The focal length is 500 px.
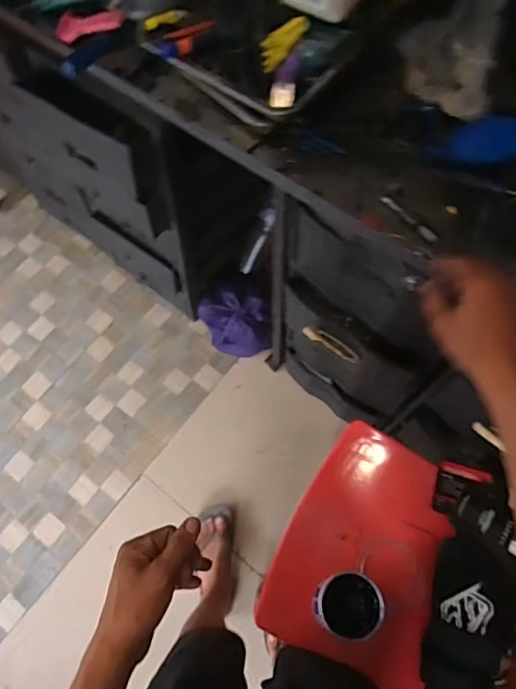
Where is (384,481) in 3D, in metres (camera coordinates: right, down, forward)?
(0.240, 0.260, 0.945)

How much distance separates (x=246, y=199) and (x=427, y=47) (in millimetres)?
651

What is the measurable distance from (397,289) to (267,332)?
66.6cm

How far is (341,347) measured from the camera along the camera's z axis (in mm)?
952

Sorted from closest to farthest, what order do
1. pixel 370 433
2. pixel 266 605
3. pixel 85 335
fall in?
pixel 266 605, pixel 370 433, pixel 85 335

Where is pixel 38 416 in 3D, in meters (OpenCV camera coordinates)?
(-0.652, 0.213, 1.472)

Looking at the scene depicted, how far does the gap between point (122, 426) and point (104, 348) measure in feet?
0.849

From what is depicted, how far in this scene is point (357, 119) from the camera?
28.78 inches

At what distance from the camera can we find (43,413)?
58.10 inches

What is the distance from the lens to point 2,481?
1400 mm

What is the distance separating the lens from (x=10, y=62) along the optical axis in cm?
101.4

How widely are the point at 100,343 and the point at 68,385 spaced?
15.8cm

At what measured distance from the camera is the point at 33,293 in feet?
5.308

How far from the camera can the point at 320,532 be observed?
921 millimetres

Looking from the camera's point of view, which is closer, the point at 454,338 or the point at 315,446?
the point at 454,338

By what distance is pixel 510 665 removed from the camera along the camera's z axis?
789mm

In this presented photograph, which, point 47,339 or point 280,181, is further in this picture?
point 47,339

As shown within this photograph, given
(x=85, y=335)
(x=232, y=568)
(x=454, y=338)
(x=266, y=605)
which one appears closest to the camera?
(x=454, y=338)

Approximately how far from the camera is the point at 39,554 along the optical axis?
4.374 feet

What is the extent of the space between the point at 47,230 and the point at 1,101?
575mm

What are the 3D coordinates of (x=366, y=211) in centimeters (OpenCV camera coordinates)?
(15.1, -18.5, 69.2)

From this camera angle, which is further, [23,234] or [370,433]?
[23,234]

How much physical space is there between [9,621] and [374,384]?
1.106 m
